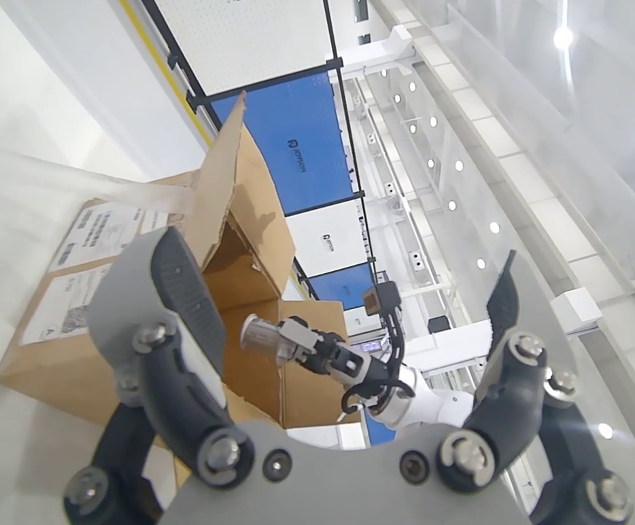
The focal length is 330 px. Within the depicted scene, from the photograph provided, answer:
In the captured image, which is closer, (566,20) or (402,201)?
(566,20)

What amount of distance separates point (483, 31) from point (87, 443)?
23.754 ft

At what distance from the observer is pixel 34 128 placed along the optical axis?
1.236ft

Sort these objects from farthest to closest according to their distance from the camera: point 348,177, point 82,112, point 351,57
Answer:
point 351,57 > point 348,177 > point 82,112

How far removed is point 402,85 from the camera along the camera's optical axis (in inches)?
290.69

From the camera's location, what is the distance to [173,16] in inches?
77.40

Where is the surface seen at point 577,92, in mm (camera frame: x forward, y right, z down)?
(3970, 3645, -2382)

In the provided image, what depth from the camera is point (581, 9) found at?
3.44 meters

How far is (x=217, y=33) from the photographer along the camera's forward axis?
2059 millimetres

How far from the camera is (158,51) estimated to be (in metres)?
2.11

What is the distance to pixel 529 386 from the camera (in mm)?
73

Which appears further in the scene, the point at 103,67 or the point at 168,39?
the point at 168,39

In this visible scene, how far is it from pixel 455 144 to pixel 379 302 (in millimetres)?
7152

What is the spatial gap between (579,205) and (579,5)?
276.4cm

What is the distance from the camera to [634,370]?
3721mm

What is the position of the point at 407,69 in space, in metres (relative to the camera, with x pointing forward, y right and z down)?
(6.695, 1.980, -4.284)

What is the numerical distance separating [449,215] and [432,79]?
3.00 metres

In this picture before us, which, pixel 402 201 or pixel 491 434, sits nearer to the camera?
pixel 491 434

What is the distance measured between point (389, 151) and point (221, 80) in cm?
586.9

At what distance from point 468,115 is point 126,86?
5670mm

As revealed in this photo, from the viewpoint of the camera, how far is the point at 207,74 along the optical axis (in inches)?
90.03

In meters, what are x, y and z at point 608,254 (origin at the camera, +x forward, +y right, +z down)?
(4.164, 4.118, -0.093)

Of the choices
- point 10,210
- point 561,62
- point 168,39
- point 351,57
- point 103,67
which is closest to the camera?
point 10,210
